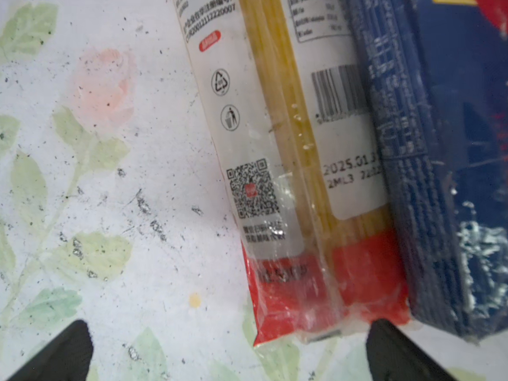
(1) Between the dark-blue pack at (487, 146) and the red pack at (294, 120), which would max() with key set to pixel x return, the red pack at (294, 120) or the dark-blue pack at (487, 146)?
Solution: the dark-blue pack
(2) Which edge of the image, left or right, is the dark-blue pack at (487, 146) closer to than the gripper is?
Solution: right
